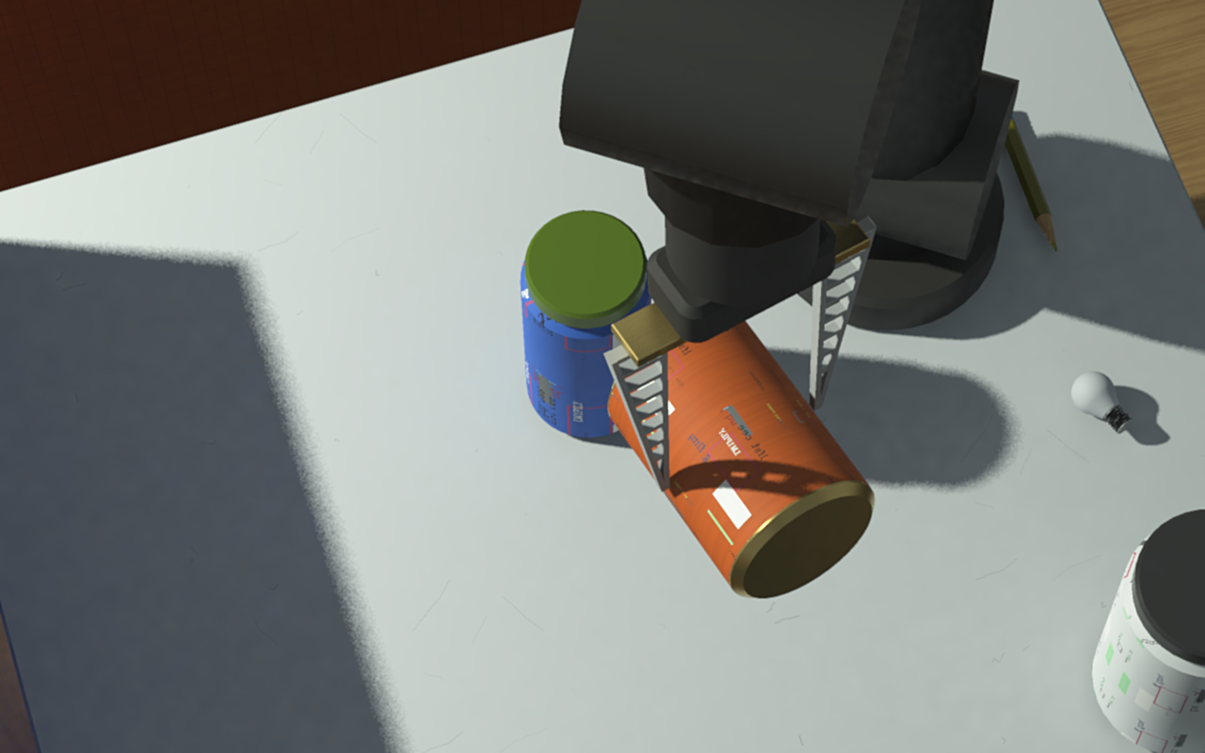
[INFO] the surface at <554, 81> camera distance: 2.0 m
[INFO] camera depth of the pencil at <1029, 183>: 1.9 m
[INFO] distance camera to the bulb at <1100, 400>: 1.9 m
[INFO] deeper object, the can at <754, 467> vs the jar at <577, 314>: the jar
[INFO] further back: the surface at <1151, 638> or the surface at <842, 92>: the surface at <1151, 638>
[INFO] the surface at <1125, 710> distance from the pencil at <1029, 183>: 0.3 m
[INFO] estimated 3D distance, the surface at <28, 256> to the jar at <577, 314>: 0.4 m
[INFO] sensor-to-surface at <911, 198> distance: 1.8 m
